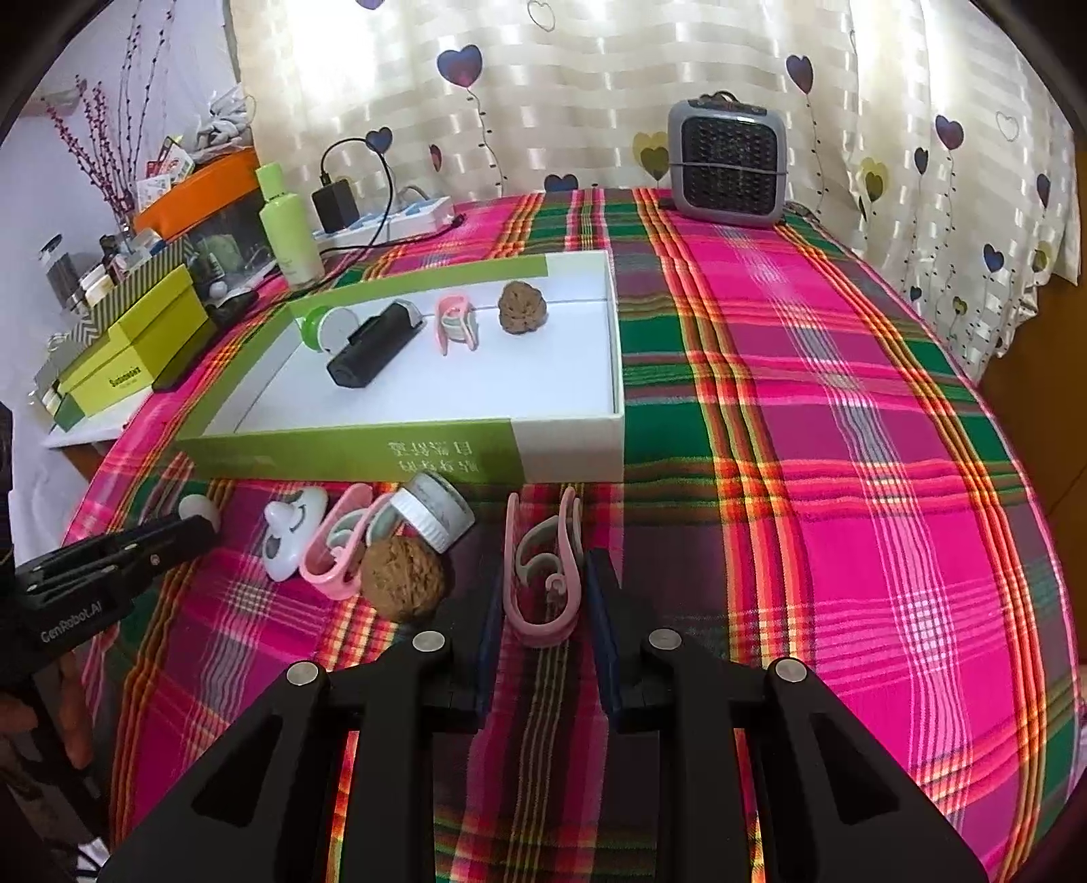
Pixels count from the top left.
Before I do anything, I need to know how wide the brown wrinkled walnut @ (522, 308) is. Answer in mm. Roughly is fine. approximately 27 mm
Give an estimate of the distance between the brown wrinkled walnut @ (522, 308) and the pink plastic clothes clip @ (454, 314). Answer in mm. Roughly is fine. approximately 47 mm
